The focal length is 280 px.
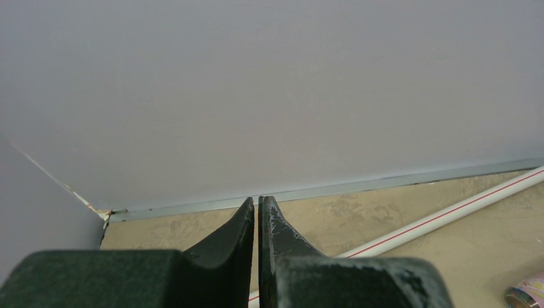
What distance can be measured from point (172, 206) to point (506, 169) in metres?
0.710

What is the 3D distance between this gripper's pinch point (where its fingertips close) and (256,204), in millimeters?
442

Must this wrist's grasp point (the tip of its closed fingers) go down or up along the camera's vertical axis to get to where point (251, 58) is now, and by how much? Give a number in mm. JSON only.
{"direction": "up", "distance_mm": 156}

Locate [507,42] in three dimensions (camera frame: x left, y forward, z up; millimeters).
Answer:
(-318, 375, 157)

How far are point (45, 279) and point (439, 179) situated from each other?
646 millimetres

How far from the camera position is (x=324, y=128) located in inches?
18.50

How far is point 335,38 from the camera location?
1.161 ft

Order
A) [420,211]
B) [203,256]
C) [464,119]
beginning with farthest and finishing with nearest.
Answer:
[420,211], [464,119], [203,256]

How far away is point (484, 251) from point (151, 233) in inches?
24.28

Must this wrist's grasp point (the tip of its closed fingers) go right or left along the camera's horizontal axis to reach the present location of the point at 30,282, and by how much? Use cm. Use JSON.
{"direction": "left", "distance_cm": 2.0}

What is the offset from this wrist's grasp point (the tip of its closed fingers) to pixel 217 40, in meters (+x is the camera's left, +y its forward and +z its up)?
(0.067, 0.198, 0.172)

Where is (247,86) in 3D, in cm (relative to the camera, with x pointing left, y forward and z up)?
(4.2, 39.9, 10.1)

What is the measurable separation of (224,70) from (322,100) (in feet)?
0.505

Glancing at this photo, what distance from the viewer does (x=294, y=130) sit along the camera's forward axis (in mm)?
468

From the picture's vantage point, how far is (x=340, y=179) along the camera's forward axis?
22.79 inches

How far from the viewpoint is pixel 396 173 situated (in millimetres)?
578

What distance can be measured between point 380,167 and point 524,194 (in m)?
0.270

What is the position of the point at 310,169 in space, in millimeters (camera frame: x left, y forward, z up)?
(-69, 548, -24)

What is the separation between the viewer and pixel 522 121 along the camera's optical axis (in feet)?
1.623

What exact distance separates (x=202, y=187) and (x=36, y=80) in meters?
0.311

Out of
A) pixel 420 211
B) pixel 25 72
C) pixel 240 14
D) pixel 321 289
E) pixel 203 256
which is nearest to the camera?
pixel 321 289

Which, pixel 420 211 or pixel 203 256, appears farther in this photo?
pixel 420 211

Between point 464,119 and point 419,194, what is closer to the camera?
point 464,119

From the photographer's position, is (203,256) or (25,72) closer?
(203,256)

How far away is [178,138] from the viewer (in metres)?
0.465

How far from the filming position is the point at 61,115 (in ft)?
1.356

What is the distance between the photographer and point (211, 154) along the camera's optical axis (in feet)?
1.636
